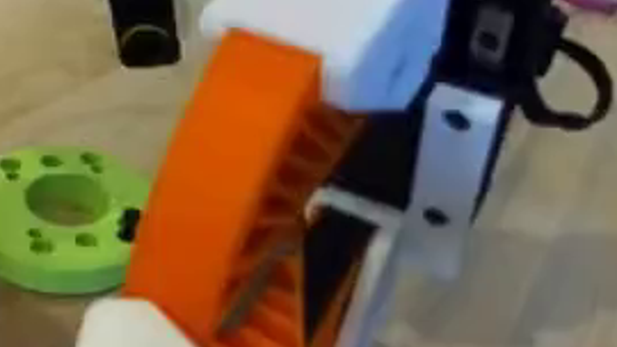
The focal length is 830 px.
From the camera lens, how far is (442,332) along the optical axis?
0.414 meters

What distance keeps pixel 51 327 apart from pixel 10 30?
9.78 inches

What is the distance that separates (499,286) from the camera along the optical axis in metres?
0.455

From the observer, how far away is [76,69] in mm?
514

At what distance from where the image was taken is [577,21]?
2.708 ft

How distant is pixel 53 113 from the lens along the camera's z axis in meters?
0.471

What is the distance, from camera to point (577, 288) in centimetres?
47.3

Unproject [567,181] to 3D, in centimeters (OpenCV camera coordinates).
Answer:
(17.7, 0.6, 56.9)

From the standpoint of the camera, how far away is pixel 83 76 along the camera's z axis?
1.673ft

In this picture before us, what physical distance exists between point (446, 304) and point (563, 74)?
352 mm

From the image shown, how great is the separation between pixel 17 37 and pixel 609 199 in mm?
401

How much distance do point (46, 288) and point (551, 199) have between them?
0.331m

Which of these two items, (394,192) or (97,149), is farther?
(97,149)

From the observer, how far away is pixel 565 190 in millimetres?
559

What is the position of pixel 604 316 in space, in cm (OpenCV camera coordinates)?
(16.5, 8.0, 46.0)

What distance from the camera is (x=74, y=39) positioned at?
54.1 centimetres

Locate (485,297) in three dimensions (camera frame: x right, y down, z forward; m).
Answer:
(0.095, 0.067, 0.444)

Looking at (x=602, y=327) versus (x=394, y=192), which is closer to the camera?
(x=394, y=192)

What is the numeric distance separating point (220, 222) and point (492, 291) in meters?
0.368

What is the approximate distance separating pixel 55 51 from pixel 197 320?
0.439 m
